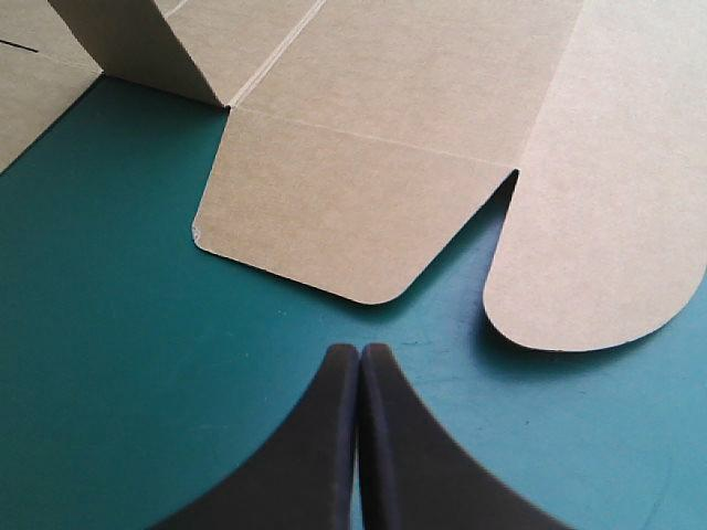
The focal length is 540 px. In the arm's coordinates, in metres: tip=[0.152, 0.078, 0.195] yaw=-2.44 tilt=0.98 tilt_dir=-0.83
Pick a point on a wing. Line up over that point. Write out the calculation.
Wing: at (608, 221)
Where the gripper would land: (371, 491)
Offset right in the image ≈ 0.119 m
Offset up in the image ≈ 0.122 m
Image right, in the arm's axes = (cos(yaw), sin(yaw)) = (cos(-2.44), sin(-2.44)) = (-0.764, -0.645)
Image up, in the arm's axes = (-sin(yaw), cos(yaw)) = (0.645, -0.764)
Move = offset right · image right + offset up · image up = 0.119 · (-0.764, -0.645) + 0.122 · (0.645, -0.764) = (-0.012, -0.170) m
New position = tip + move = (0.152, 0.078) + (-0.012, -0.170) = (0.140, -0.092) m
Length of the move = √((-0.012)² + (-0.170)²) = 0.170 m
Lined up before the move (within 0.02 m)? 0.170 ≥ 0.02, so no
